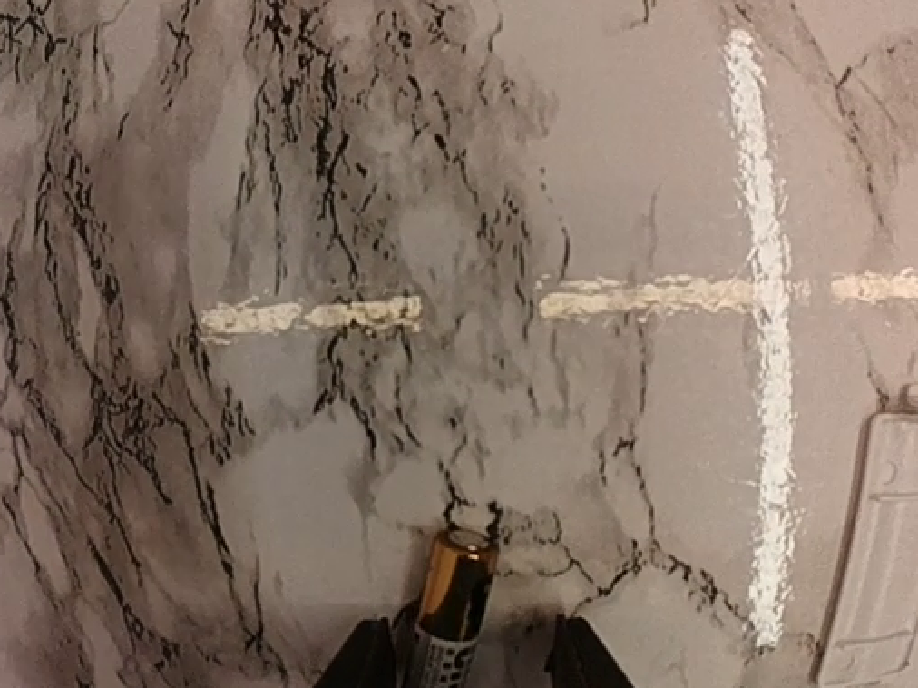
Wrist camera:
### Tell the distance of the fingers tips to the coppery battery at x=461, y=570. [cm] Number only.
1.6

